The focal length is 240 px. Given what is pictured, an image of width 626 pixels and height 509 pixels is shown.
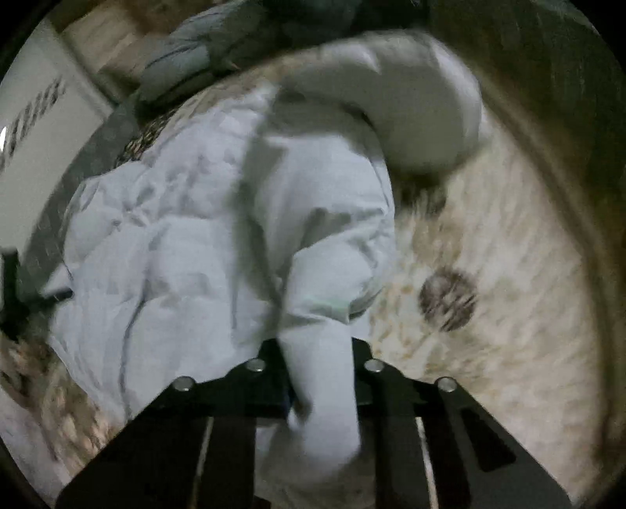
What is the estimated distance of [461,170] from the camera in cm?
21.8

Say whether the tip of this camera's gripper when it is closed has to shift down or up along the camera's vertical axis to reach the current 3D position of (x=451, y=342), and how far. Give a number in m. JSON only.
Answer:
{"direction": "down", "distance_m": 0.028}

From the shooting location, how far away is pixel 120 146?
0.829 metres

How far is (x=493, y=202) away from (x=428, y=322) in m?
0.142

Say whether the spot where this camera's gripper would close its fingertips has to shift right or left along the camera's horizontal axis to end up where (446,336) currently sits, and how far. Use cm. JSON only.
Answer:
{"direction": "right", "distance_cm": 10.1}

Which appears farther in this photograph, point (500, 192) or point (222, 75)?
point (222, 75)

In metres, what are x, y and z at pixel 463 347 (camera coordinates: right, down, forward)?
(0.113, 0.068, 0.147)

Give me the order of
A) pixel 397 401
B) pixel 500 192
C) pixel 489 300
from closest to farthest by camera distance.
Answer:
pixel 397 401
pixel 489 300
pixel 500 192

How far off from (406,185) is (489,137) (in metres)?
0.155

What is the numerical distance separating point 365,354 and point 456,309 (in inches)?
4.59

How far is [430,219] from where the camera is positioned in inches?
8.19

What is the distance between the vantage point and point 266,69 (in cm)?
62.5

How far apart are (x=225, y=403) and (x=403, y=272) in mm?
172

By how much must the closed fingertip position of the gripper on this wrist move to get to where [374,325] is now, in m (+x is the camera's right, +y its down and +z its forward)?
(0.048, 0.018, 0.053)

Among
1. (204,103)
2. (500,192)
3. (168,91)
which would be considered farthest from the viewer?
(168,91)

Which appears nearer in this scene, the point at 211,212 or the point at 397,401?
the point at 397,401

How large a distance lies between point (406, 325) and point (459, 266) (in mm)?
68

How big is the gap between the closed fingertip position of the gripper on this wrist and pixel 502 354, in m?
0.148

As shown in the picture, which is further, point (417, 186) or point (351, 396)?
point (417, 186)

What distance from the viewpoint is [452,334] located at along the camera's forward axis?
0.511 ft

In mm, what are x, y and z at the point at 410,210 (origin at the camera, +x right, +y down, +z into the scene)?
(95, -45, 220)

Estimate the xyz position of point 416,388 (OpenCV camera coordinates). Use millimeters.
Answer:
(39, 49, 75)

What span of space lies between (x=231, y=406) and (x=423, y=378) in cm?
14.4

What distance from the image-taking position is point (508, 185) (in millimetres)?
187

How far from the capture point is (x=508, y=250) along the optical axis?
0.535 feet

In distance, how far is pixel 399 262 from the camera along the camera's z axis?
20.0 cm

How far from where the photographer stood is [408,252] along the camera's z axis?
202 millimetres
